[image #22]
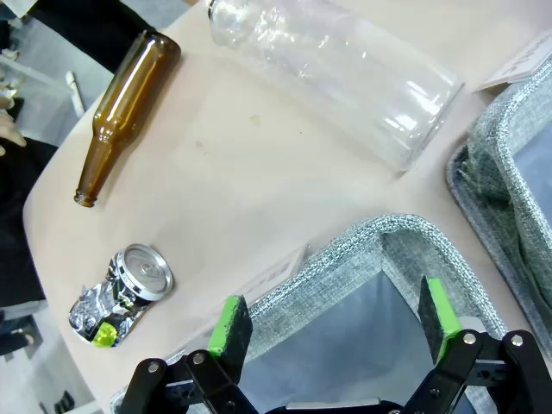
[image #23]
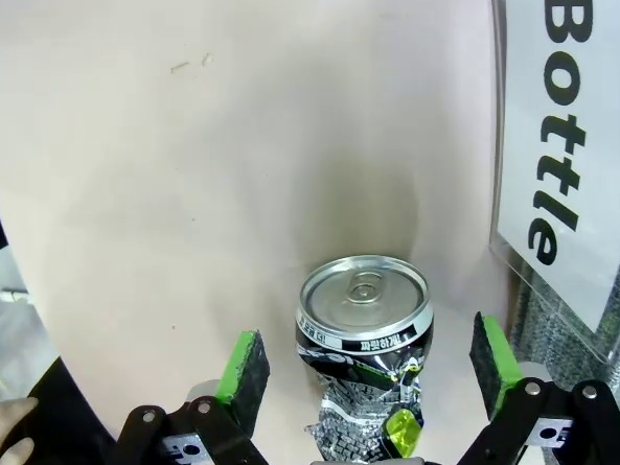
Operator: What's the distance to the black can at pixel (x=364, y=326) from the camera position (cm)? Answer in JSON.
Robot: {"result_cm": 13}
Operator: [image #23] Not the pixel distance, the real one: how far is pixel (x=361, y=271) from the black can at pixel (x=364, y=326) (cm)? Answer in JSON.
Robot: {"result_cm": 4}
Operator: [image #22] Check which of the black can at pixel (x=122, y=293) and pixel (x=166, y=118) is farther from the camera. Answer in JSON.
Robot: {"result": "pixel (x=166, y=118)"}
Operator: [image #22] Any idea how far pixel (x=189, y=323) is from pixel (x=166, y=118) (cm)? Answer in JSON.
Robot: {"result_cm": 21}
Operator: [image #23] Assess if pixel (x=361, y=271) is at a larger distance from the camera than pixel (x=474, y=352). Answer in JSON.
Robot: {"result": true}
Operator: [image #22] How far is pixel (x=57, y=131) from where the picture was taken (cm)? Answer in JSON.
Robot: {"result_cm": 170}
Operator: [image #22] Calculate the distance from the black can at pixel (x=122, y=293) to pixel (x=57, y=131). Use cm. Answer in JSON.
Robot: {"result_cm": 209}
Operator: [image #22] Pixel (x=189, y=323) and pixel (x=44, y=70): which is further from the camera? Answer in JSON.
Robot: {"result": "pixel (x=44, y=70)"}
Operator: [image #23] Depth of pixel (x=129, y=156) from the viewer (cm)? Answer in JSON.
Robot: {"result_cm": 17}
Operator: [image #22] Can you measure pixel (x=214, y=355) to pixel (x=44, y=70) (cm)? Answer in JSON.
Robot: {"result_cm": 291}
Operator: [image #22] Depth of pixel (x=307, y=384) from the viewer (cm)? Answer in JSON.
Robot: {"result_cm": 23}
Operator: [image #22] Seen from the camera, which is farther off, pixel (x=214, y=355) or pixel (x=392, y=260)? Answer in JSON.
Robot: {"result": "pixel (x=392, y=260)"}
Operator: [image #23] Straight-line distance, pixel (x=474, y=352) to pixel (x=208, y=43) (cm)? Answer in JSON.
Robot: {"result_cm": 16}
